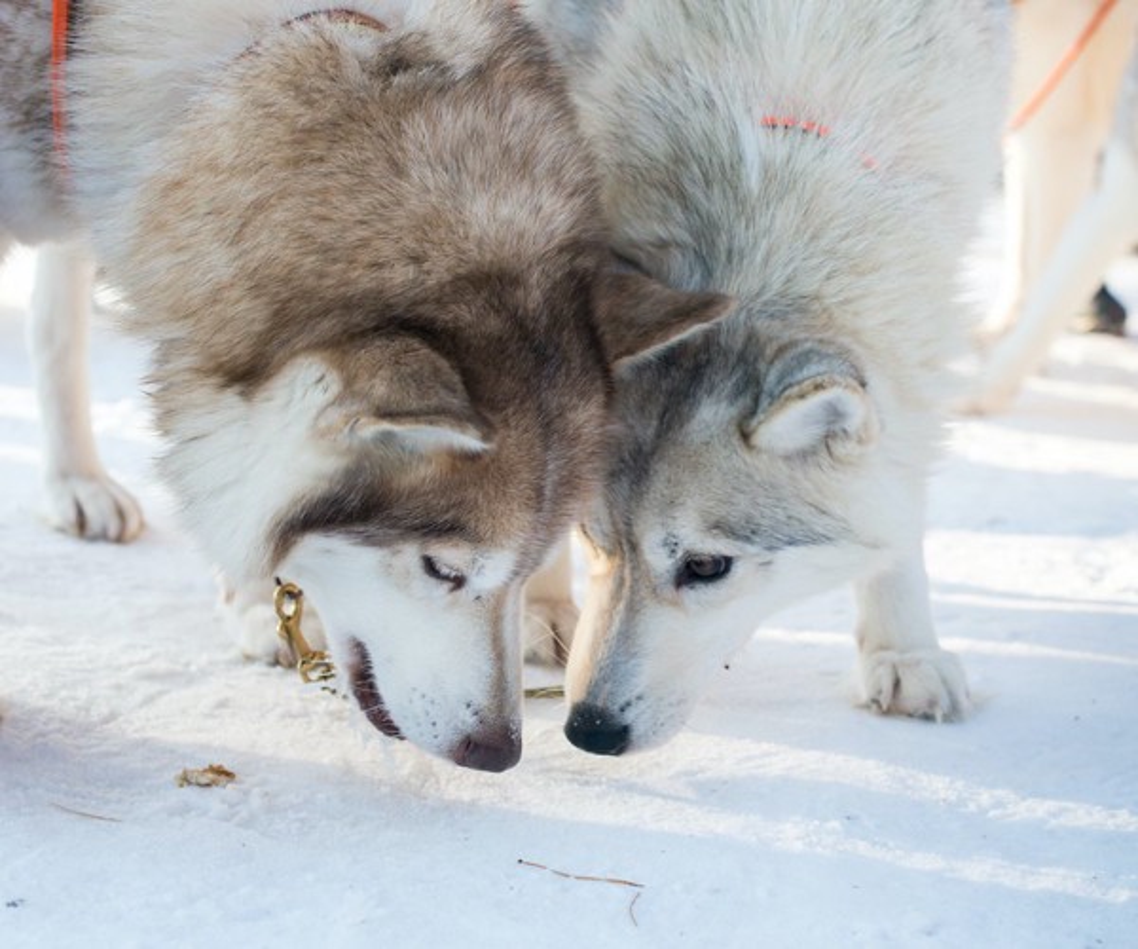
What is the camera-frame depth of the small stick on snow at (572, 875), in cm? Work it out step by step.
Edge pixels: (517, 863), (643, 889)
True size parallel to the image plane ≈ 21.5 cm
Size in pixels = √((643 - 517)² + (889 - 863)²) = 129 px
Focal length ≈ 1540 px
Depth = focal length × true size / size in pixels = 1540 × 21.5 / 129 = 256.7 cm
